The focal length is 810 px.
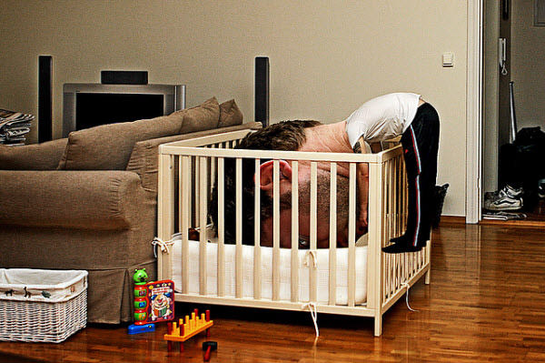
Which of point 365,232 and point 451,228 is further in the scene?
point 451,228

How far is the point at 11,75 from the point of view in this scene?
672cm

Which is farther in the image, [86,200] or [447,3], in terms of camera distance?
[447,3]

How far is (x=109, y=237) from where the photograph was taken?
3.13m

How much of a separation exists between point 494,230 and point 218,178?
8.74 ft

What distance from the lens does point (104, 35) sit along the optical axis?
638 cm

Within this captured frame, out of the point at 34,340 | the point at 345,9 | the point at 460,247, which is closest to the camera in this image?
the point at 34,340

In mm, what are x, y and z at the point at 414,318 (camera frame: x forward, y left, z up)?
(3283, -577, -557)

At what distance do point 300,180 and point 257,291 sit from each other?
1.57 feet

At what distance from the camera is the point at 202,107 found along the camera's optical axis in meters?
4.05

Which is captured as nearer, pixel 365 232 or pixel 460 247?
pixel 365 232

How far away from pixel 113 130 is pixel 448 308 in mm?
1576

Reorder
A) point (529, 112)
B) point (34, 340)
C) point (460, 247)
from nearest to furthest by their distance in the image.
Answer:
point (34, 340), point (460, 247), point (529, 112)

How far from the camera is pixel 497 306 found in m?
3.46

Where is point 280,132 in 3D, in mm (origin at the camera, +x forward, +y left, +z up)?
(3449, -33, 209)

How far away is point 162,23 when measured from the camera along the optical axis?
20.4 feet

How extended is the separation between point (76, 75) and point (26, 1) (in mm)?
785

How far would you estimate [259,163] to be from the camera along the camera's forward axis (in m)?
3.18

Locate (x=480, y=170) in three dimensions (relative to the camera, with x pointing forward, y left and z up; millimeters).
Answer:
(5586, -1433, 75)

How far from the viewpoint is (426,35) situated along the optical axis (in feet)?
18.2

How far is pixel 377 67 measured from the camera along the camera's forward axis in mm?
5680

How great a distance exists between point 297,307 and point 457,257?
1623 millimetres

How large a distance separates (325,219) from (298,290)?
0.99ft
